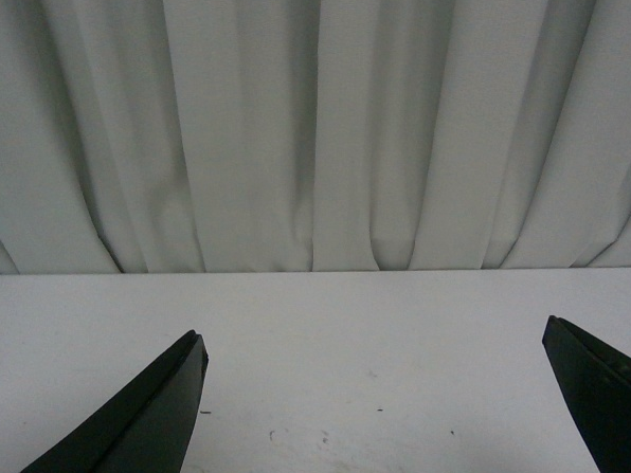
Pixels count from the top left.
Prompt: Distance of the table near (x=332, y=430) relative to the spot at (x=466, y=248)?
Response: About 287 millimetres

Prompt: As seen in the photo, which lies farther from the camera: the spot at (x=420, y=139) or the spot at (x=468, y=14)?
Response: The spot at (x=420, y=139)

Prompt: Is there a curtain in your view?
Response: Yes, a grey curtain hangs across the back.

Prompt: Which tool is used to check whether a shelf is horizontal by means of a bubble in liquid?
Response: A spirit level

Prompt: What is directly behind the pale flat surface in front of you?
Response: Grey hanging fabric

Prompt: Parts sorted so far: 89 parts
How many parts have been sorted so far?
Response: 89 parts

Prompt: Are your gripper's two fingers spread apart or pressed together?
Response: Spread apart

